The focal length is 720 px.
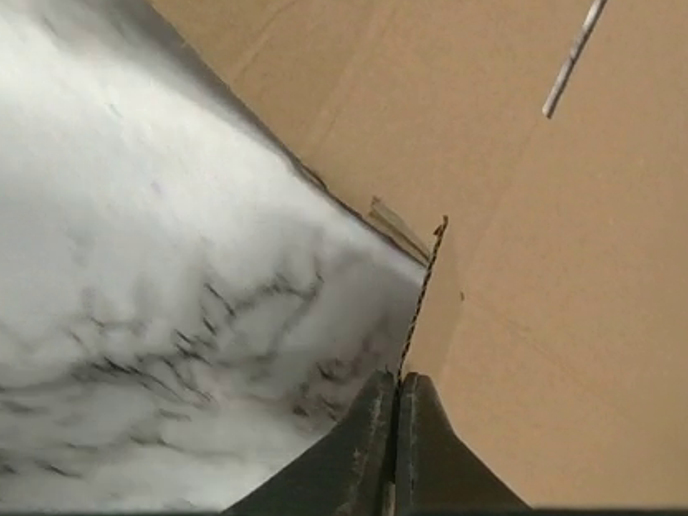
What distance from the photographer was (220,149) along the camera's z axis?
160mm

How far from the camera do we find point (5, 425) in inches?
5.67

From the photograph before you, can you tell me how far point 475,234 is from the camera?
8.06 inches

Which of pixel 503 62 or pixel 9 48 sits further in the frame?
pixel 503 62

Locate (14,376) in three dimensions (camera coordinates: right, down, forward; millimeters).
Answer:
(-62, 23, 144)

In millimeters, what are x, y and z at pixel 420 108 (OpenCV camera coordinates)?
(20, -39, 188)

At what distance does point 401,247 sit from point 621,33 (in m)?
0.110

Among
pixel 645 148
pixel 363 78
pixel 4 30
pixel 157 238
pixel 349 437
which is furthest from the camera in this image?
pixel 645 148

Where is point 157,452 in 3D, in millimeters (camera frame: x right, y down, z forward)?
(-41, 43, 162)

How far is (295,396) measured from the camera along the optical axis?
0.591ft

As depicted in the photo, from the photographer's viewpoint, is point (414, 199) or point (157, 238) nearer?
point (157, 238)

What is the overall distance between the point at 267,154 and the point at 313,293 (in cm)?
3.5

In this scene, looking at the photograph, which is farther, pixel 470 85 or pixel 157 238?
pixel 470 85

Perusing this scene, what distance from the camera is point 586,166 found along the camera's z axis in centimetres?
22.8

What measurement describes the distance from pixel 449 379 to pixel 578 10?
0.119 m

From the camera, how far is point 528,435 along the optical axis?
0.230 meters

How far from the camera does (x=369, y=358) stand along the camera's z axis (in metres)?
0.191

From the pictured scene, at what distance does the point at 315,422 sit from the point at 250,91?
8.3 cm

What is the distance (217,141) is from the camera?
15.9 centimetres

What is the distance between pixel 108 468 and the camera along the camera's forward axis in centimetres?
15.6

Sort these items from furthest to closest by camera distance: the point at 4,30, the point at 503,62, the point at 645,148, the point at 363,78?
the point at 645,148
the point at 503,62
the point at 363,78
the point at 4,30

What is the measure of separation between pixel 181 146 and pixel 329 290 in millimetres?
50

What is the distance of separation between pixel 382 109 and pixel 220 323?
2.58 inches
